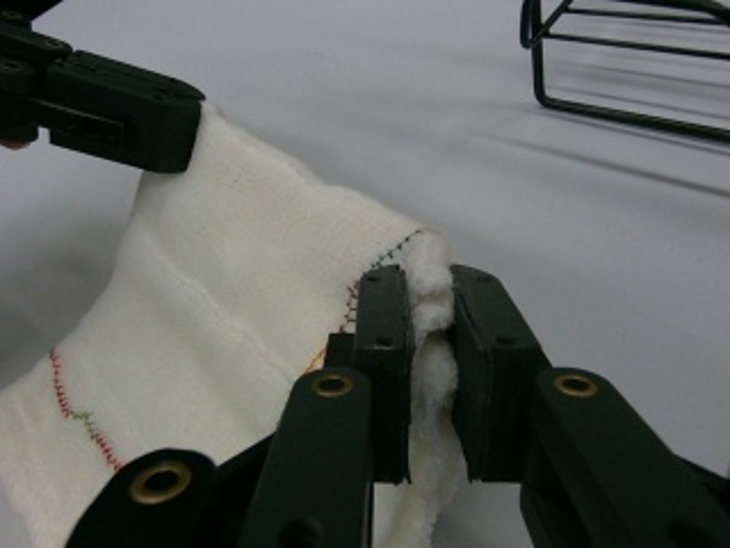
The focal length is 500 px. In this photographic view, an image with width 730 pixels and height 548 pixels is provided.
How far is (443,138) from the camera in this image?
0.721ft

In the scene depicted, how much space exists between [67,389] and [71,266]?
0.251ft

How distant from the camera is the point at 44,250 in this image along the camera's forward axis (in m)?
0.255

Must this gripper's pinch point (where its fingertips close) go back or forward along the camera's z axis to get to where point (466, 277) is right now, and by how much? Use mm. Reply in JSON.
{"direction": "back", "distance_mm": 18}

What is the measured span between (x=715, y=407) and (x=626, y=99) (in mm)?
133

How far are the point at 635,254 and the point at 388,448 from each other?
4.87 inches

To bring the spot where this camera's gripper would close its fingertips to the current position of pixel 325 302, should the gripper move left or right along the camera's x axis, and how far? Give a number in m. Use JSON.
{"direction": "left", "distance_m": 0.022}

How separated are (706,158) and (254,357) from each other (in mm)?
170

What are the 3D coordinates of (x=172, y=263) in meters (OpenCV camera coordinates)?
(-0.065, -0.003, 0.169)

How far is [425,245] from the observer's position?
0.097 meters

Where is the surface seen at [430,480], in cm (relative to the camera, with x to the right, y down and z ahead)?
(1.2, 3.7, 8.9)

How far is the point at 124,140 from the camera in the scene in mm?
151

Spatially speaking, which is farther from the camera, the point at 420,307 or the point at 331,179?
the point at 331,179

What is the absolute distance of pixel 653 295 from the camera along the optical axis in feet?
0.487

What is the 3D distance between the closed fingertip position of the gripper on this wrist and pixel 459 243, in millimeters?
76

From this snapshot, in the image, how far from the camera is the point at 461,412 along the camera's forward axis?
0.085m

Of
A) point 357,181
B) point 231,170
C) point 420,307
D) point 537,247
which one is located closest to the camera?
point 420,307

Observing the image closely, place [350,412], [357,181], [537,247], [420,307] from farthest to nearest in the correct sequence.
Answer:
[357,181]
[537,247]
[420,307]
[350,412]

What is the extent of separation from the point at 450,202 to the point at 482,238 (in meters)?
0.023

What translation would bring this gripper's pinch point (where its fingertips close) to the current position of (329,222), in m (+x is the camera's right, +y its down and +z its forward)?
(-0.021, -0.019, 0.006)

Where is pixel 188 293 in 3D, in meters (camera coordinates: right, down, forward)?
(-0.058, 0.006, 0.165)

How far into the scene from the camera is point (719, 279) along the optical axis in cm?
14.5

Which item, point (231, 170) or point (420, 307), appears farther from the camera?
point (231, 170)

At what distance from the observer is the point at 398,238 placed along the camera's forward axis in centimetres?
10.0

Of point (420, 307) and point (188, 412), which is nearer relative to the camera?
point (420, 307)

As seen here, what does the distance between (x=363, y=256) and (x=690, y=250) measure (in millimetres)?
114

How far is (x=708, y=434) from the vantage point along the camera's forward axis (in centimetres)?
12.2
